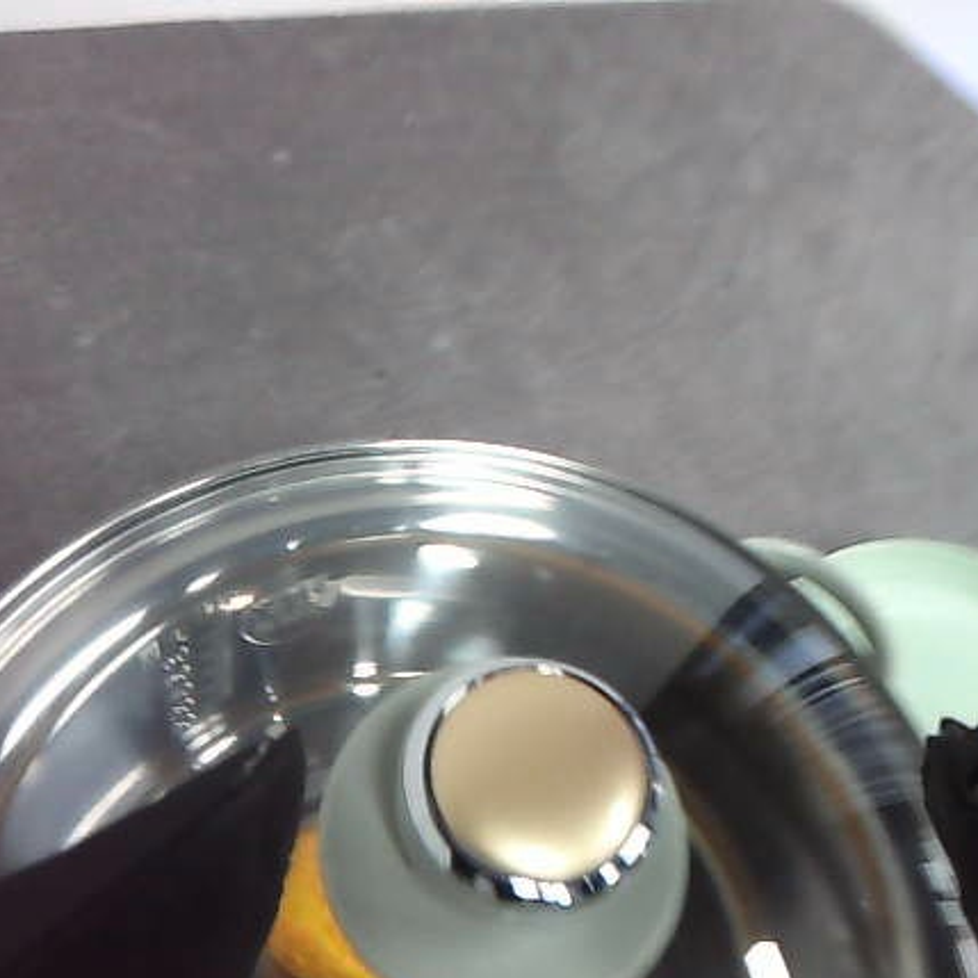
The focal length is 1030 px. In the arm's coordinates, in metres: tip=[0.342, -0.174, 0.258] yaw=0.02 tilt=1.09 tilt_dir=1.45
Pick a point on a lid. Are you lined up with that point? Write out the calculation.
Lid: pixel (286, 591)
Where the gripper would land if lowered straight down: (536, 914)
Offset right in the picture ≈ -0.060 m
Offset up in the picture ≈ 0.107 m
Picture right, in the arm's axes = (cos(yaw), sin(yaw)) = (cos(0.02), sin(0.02)) = (1.000, 0.020)
Picture up, in the arm's axes = (-sin(yaw), cos(yaw)) = (-0.020, 1.000)
Move = offset right × picture right + offset up × picture up = -0.060 × (1.000, 0.020) + 0.107 × (-0.020, 1.000) = (-0.062, 0.106) m
Goal = tip + move = (0.342, -0.174) + (-0.062, 0.106) = (0.280, -0.068) m
Distance to move = √((-0.062)² + 0.106²) = 0.123 m
Lined up (within 0.02 m)? 0.123 ≥ 0.02, so no
